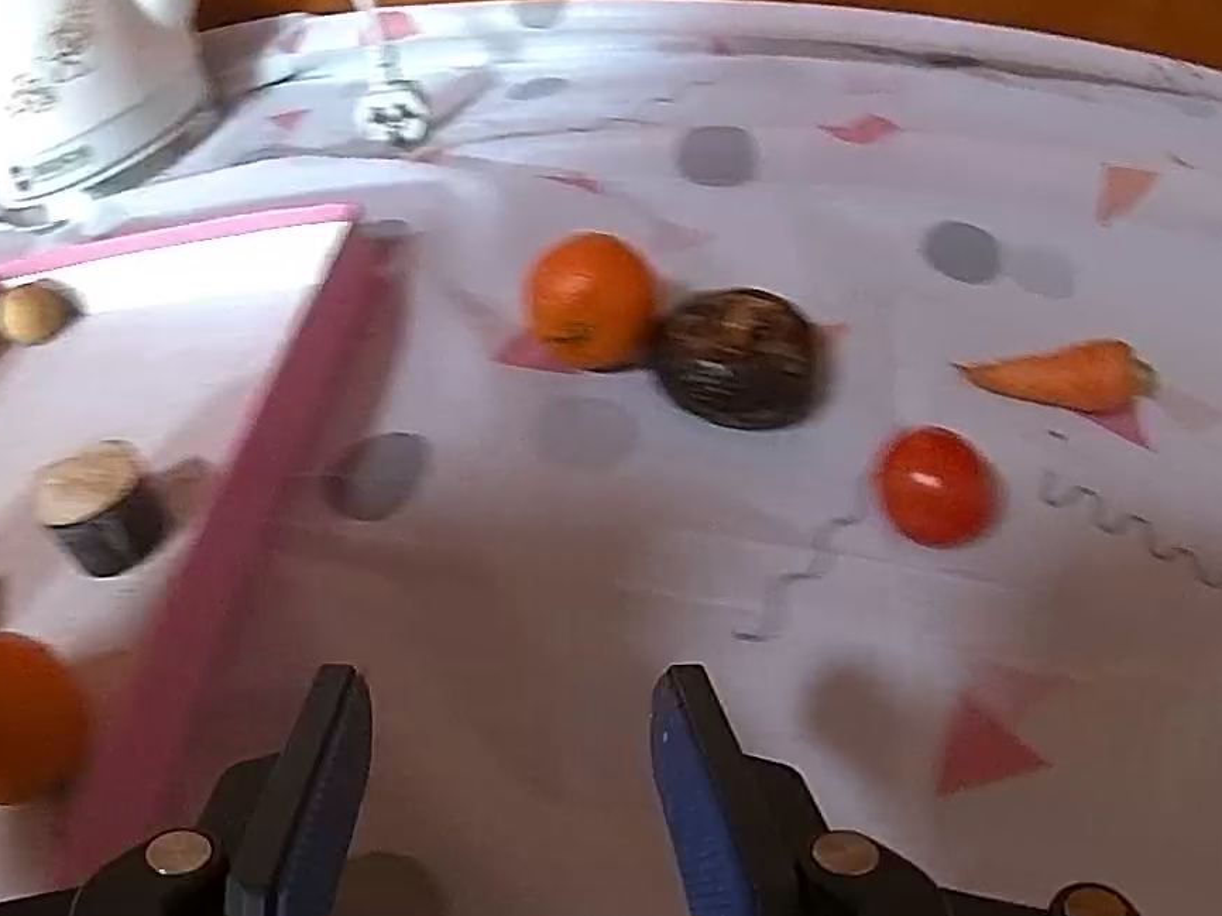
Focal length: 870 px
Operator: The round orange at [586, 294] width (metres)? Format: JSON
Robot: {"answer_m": 0.036}
